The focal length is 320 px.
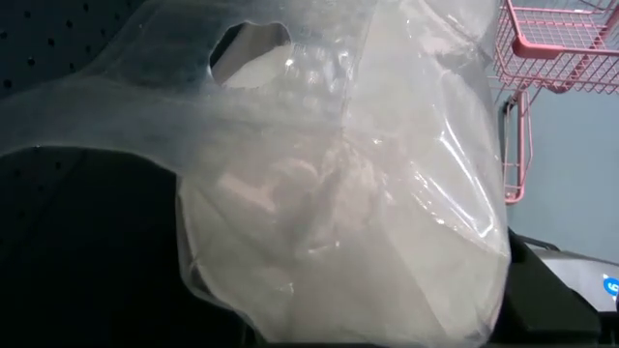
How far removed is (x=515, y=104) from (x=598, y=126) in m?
0.329

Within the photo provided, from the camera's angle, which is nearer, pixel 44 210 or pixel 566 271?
pixel 44 210

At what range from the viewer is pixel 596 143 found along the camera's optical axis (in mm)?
1261

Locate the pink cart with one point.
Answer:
(561, 48)

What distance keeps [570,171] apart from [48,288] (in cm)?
153.8

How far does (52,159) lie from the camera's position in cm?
28.2

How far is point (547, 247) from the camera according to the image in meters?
1.018

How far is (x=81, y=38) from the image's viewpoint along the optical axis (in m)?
0.294

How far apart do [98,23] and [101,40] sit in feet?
0.048

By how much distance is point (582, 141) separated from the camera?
1263 mm

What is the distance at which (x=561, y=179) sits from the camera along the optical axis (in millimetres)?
1185

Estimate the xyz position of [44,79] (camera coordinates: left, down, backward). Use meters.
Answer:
(0.223, -0.084, -0.268)

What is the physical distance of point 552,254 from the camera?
2.944 feet

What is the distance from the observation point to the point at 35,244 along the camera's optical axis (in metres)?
0.271

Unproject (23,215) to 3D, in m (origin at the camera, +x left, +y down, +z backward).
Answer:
(0.238, 0.030, -0.266)

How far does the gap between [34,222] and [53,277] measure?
51mm

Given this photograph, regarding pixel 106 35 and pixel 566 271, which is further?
pixel 566 271
